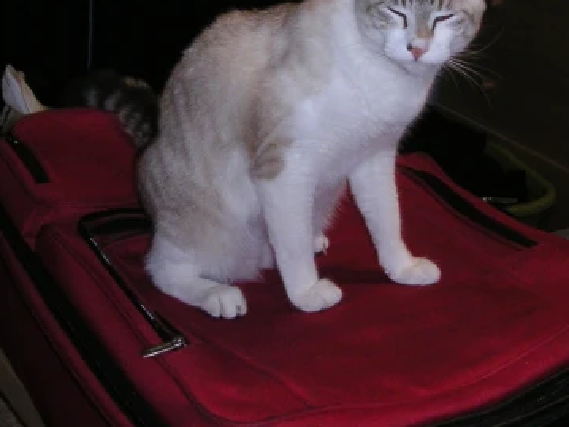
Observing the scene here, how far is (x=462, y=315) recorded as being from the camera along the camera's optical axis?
3.16 ft

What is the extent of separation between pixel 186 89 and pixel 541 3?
1.74m

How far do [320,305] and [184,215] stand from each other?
17cm

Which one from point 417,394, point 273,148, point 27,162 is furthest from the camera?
point 27,162

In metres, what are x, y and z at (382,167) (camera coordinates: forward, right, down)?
(1.12, 0.10, -0.05)

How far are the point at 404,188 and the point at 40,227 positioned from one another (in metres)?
0.41

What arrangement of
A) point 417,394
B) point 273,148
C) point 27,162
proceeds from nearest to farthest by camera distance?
point 417,394
point 273,148
point 27,162

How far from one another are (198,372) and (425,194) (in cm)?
45

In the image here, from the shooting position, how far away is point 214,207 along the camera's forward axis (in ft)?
3.63

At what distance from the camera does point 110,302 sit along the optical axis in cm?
97

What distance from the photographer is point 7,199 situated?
119cm

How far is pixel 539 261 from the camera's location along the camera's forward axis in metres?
1.04

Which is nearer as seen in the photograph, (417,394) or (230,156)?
(417,394)

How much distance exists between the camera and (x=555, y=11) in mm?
2653

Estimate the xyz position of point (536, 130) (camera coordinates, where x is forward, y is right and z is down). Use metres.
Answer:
(2.79, 0.64, -0.21)

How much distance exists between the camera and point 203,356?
0.90 meters

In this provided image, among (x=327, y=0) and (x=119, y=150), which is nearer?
(x=327, y=0)

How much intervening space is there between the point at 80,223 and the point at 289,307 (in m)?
0.24

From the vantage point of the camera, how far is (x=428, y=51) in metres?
1.04

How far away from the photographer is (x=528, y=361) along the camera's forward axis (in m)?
0.87

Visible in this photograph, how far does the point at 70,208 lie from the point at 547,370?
0.54 metres

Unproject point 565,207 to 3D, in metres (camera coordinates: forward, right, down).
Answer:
(2.74, 0.70, -0.02)
